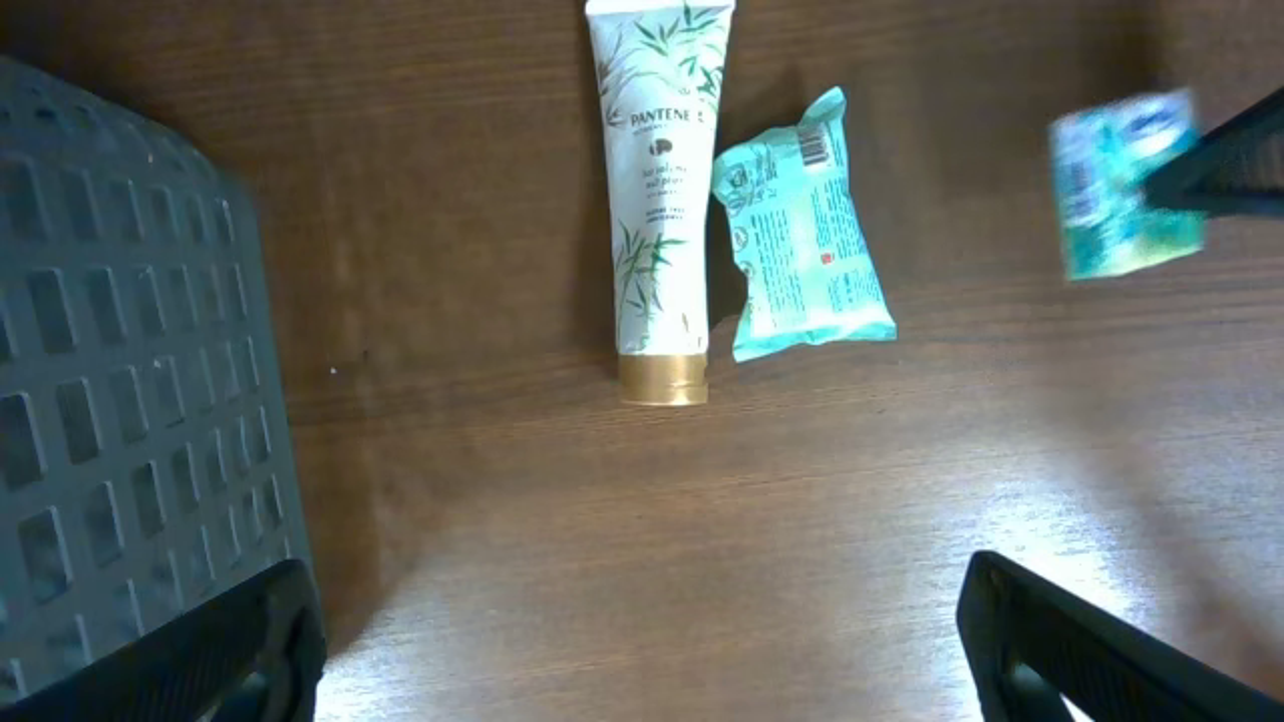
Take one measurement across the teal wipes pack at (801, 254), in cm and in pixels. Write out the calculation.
Actual size ≈ 11.2 cm
Edge pixels: (784, 128), (814, 343)
Size in pixels = √((814 - 784)² + (343 - 128)²) = 217 px
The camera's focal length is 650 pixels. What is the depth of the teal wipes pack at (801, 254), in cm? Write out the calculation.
Distance from the camera = focal length × actual size / size in pixels = 650 × 11.2 / 217 = 33.5 cm
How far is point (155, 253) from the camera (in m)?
0.26
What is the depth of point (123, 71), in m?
0.35
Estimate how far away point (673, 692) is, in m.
0.41
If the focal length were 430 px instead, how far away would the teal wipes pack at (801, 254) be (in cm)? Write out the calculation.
Distance from the camera = focal length × actual size / size in pixels = 430 × 11.2 / 217 = 22.2 cm
